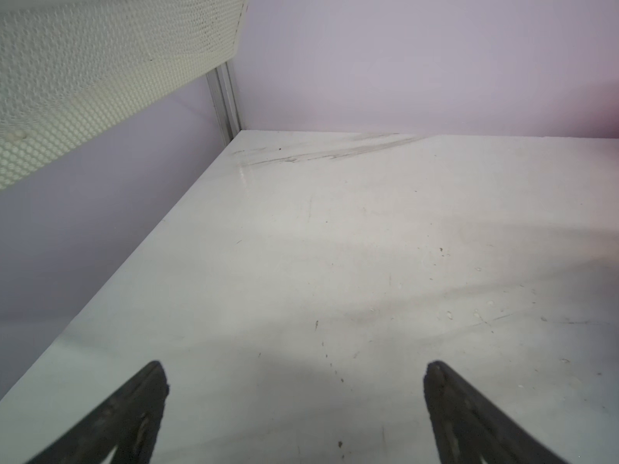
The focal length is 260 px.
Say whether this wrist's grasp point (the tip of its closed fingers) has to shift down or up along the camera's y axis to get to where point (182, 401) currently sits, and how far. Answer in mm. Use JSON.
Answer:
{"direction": "down", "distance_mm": 54}

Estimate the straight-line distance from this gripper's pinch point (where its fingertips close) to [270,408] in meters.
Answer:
0.09

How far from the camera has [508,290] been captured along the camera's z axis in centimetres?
20.7

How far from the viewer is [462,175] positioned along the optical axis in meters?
0.32

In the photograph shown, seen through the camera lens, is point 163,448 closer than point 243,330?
Yes

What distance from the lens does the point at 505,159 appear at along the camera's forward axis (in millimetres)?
341

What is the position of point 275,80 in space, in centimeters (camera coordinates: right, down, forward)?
(-5.9, -24.2, 43.9)

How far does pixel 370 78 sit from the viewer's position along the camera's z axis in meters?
0.40

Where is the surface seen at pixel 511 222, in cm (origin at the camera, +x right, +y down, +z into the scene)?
(19.4, -0.9, 25.8)

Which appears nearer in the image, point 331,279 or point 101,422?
point 101,422

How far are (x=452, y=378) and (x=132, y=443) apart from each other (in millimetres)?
101

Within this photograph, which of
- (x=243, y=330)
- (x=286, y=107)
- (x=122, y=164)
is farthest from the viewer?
(x=286, y=107)

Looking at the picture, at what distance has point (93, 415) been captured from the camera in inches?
2.67

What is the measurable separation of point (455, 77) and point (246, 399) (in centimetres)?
44.1

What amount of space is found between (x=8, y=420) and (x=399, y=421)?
0.25 metres

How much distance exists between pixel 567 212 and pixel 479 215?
8.1cm

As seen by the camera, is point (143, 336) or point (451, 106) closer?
point (143, 336)

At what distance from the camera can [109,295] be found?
229mm

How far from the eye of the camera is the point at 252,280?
0.23 metres

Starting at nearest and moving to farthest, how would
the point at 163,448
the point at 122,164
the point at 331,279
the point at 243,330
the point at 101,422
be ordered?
the point at 101,422, the point at 163,448, the point at 243,330, the point at 331,279, the point at 122,164

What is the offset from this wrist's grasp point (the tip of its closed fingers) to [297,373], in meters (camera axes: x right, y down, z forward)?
(-0.005, 0.039, 0.078)

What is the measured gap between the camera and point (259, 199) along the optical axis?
0.32m

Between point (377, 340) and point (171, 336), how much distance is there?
0.505ft

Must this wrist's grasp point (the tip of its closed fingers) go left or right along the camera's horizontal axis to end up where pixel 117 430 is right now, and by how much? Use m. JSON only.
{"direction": "left", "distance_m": 0.049}

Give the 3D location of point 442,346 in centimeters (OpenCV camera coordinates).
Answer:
(9.0, 7.3, 18.1)

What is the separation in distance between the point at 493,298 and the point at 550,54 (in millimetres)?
325

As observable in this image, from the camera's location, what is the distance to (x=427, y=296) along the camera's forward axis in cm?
20.8
